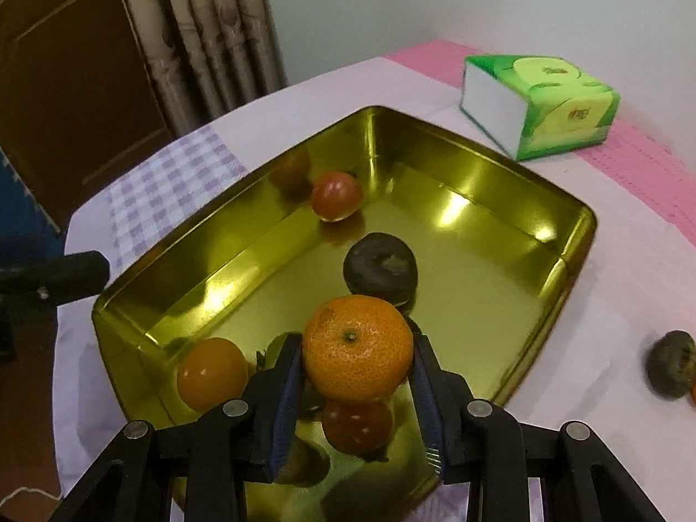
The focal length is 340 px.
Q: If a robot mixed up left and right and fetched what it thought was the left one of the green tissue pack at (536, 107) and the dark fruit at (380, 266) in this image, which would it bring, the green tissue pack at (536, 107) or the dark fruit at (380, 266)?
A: The green tissue pack
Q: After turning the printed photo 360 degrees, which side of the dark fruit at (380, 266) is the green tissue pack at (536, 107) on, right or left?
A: Right
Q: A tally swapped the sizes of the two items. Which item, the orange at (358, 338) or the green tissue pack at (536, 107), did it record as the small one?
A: The green tissue pack
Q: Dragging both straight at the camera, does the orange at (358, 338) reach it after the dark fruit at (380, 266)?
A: No
